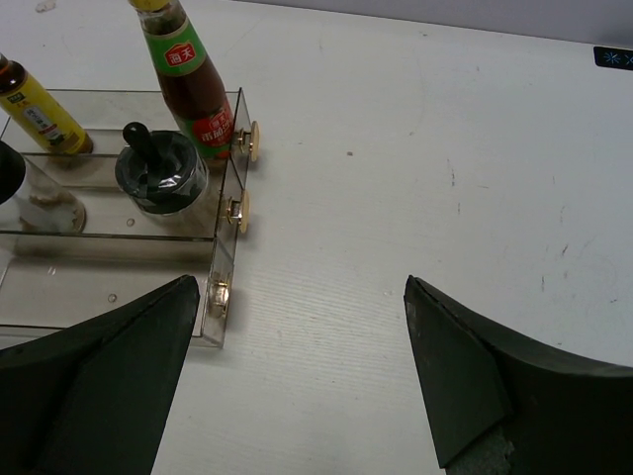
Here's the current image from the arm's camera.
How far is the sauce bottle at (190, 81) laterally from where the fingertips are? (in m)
left: 0.095 metres
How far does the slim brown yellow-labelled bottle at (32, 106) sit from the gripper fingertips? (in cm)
34.7 centimetres
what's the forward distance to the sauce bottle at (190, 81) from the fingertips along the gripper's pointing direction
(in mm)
208 millimetres
